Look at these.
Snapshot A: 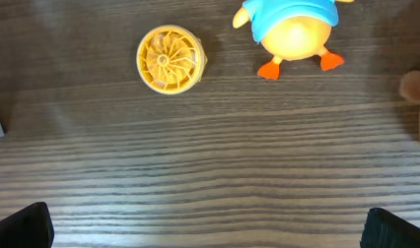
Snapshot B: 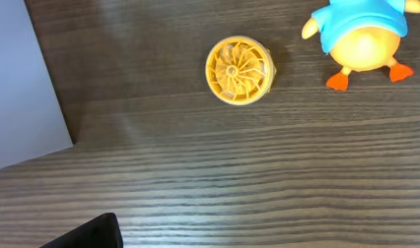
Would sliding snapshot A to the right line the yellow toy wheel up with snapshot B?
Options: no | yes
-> yes
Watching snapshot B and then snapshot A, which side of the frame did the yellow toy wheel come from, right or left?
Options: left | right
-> right
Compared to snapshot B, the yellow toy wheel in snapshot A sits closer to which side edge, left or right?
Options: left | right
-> left
